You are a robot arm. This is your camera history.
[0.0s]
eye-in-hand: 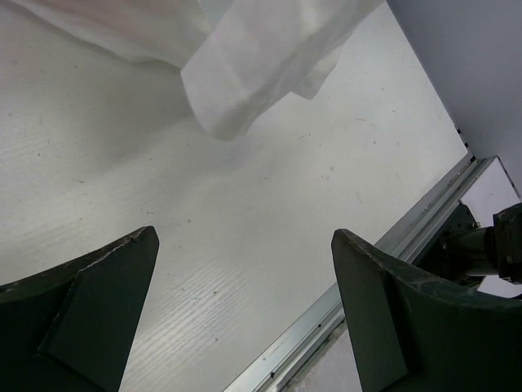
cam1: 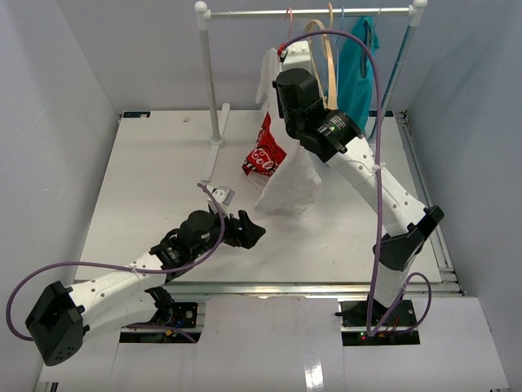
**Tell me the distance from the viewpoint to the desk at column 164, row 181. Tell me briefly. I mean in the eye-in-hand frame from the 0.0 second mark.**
27.8 cm, roughly.

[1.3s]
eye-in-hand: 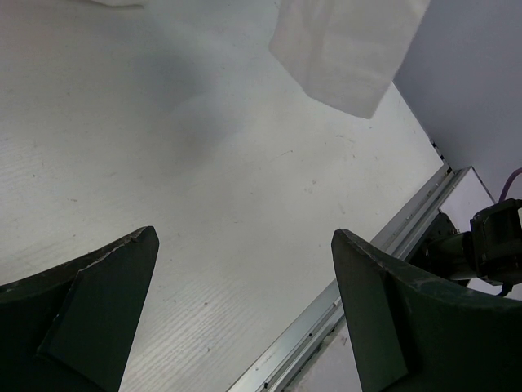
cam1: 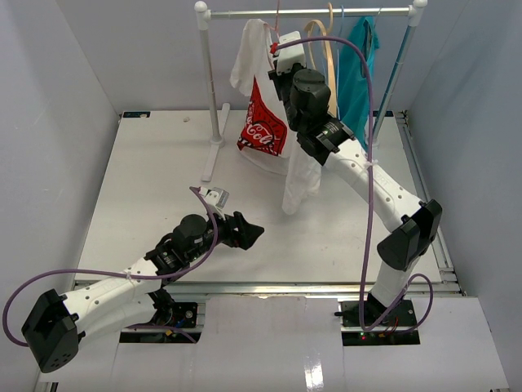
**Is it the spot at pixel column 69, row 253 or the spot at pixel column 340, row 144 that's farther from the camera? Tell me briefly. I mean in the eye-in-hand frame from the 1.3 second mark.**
The spot at pixel column 340, row 144 is further away.

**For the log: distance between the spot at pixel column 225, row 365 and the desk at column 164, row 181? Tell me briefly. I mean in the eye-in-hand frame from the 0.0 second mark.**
Best guess: 16.3 cm.

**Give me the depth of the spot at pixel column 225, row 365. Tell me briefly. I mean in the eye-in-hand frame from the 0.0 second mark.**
Close to 26.4 cm.

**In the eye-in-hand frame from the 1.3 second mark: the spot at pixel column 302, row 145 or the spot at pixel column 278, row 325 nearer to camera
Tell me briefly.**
The spot at pixel column 278, row 325 is nearer.

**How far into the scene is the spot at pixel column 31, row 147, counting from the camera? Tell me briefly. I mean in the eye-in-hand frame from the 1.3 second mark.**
About 25.3 cm from the camera.

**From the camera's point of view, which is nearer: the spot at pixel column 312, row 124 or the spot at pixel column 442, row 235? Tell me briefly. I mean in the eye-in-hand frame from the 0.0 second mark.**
The spot at pixel column 312, row 124 is closer.

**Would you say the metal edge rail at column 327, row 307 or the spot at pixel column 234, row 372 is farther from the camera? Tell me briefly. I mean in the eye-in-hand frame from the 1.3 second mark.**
The metal edge rail at column 327, row 307 is deeper.

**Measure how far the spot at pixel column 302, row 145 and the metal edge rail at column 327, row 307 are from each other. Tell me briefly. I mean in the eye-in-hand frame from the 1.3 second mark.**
Straight line: 20.1 cm.

